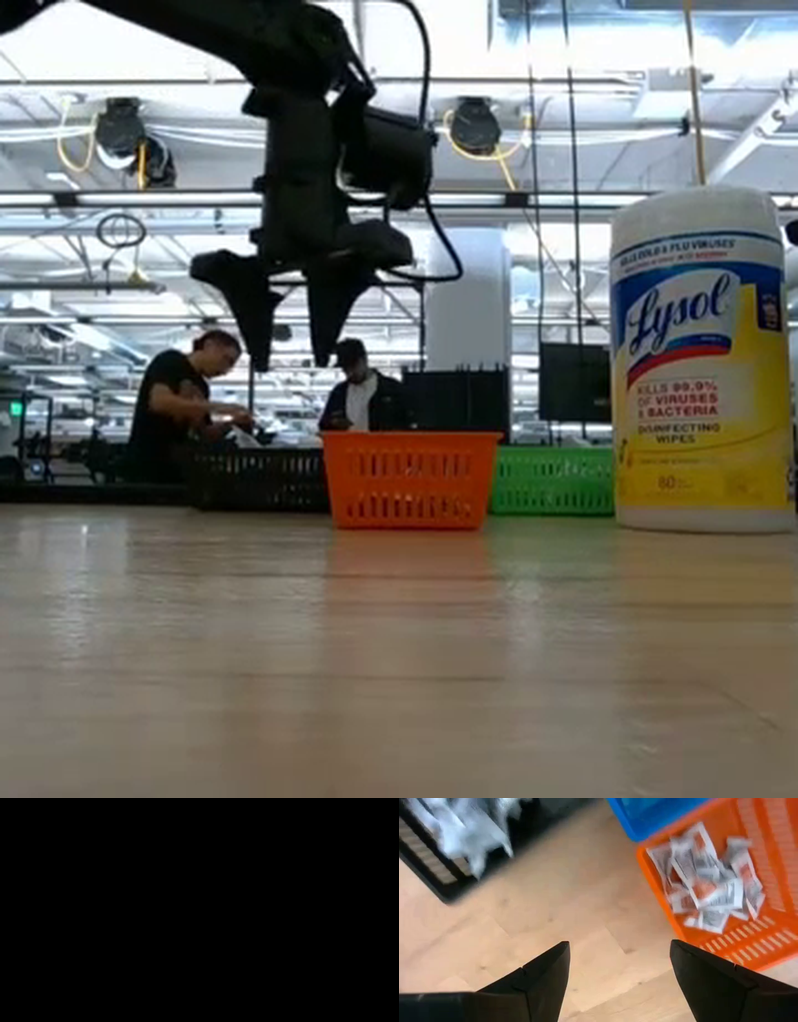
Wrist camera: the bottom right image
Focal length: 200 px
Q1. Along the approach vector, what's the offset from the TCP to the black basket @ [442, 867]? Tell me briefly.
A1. Something like 7.6 cm.

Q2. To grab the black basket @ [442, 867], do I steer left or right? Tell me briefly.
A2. From what I can see, left.

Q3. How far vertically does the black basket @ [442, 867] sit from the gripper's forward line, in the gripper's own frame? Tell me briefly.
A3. Target offset 3.3 cm up.

